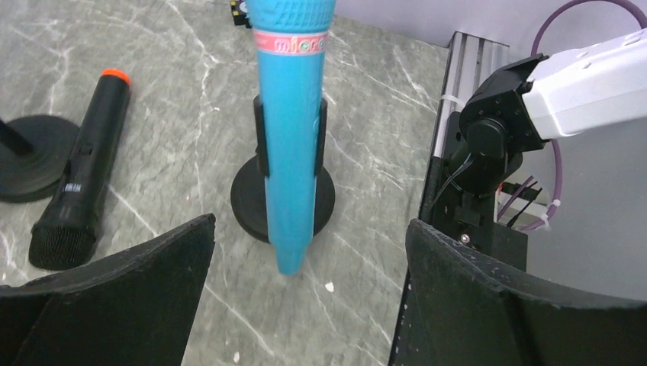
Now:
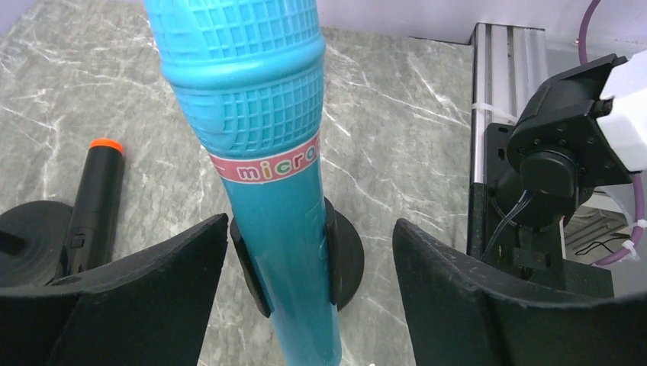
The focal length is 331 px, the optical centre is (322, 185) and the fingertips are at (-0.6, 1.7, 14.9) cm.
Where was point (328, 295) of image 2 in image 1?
[312, 168]
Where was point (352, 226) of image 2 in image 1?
[329, 175]
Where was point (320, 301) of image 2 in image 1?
[307, 170]
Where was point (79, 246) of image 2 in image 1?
[87, 153]
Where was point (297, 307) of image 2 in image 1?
[289, 170]
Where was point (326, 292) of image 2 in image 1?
[312, 164]
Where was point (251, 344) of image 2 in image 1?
[230, 256]
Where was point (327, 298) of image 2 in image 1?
[311, 170]
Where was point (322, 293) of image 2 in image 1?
[309, 163]
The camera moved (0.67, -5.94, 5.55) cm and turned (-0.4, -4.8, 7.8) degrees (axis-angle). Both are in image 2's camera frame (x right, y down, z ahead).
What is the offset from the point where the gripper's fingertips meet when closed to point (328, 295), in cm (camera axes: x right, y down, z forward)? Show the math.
In image 1: (312, 168)
Lens distortion: small
With the camera's turn undone = (312, 168) rotated by (0.4, 4.8, -7.8) degrees = (337, 165)
Disparity in y = 165 - 295 = -130 px
Pixels from centre = 165 - 185 = -20 px
Depth = (focal length * move down - pixels from centre * move ahead) / disparity = (331 * (-5.94) - (-20) * 5.55) / (-130) = (-1966.14 - (-111)) / (-130) = -1855.14 / (-130) = 14.3 cm
Right of the camera = (x - centre x) * depth / focal length = (328 - 322) * 14.3 / 331 = 0.3 cm
Down from the camera = (y - centre y) * depth / focal length = (295 - 185) * 14.3 / 331 = 4.8 cm
Offset = (right, down, depth) - fingertips = (0.3, 4.8, 14.3) - (-0.6, 1.7, 14.9) = (0.9, 3.1, -0.6) cm
Between the fingers? maybe
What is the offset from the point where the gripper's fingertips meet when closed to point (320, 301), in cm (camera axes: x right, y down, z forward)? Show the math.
In image 1: (307, 170)
Lens distortion: small
With the camera's turn undone = (307, 170) rotated by (0.4, 4.8, -7.8) degrees = (333, 168)
Disparity in y = 168 - 301 = -133 px
Pixels from centre = 168 - 185 = -17 px
Depth = (focal length * move down - pixels from centre * move ahead) / disparity = (331 * (-5.94) - (-17) * 5.55) / (-133) = (-1966.14 - (-94.35)) / (-133) = -1871.79 / (-133) = 14.1 cm
Right of the camera = (x - centre x) * depth / focal length = (320 - 322) * 14.1 / 331 = -0.1 cm
Down from the camera = (y - centre y) * depth / focal length = (301 - 185) * 14.1 / 331 = 4.9 cm
Offset = (right, down, depth) - fingertips = (-0.1, 4.9, 14.1) - (-0.6, 1.7, 14.9) = (0.5, 3.2, -0.8) cm
Between the fingers? maybe
